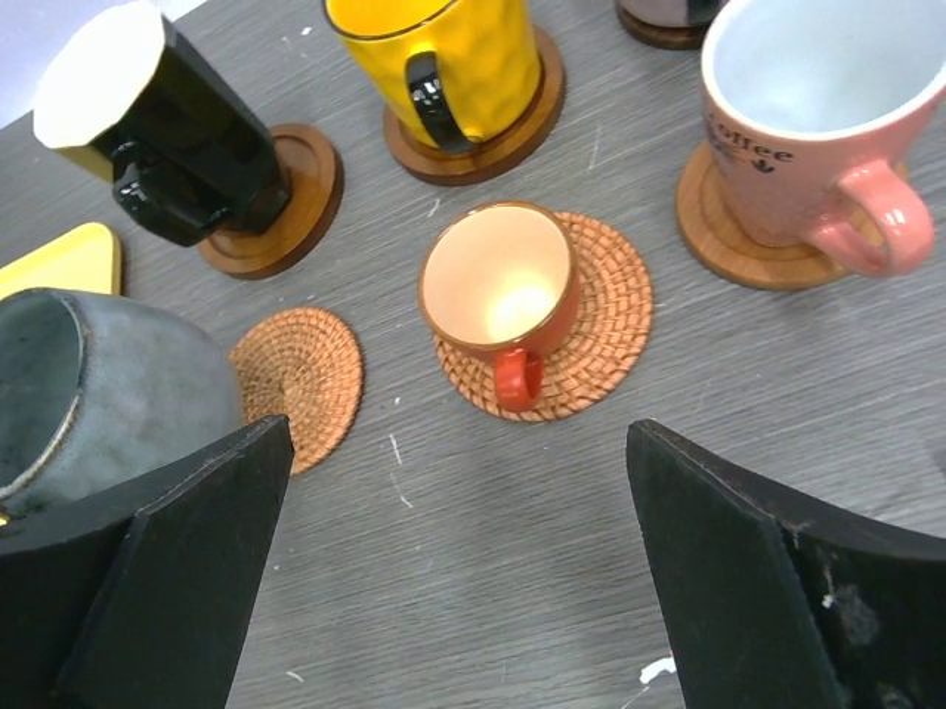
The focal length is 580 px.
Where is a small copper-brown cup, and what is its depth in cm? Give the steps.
Location: (497, 288)
Endpoints: (451, 225), (559, 347)
Apparent size = sqrt((559 - 451)**2 + (347 - 225)**2) = 163 px
Real size ~ 6.7 cm
Depth = focal length * real size / apparent size = 580 * 6.7 / 163 = 23.8 cm
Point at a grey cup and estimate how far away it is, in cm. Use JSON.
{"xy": [116, 387], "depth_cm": 19.6}
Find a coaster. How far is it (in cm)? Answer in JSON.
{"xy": [297, 362], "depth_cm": 31.8}
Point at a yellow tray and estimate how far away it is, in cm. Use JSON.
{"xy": [83, 259], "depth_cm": 42.7}
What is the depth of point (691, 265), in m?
0.261
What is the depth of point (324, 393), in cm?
30.5
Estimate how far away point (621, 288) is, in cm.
26.3
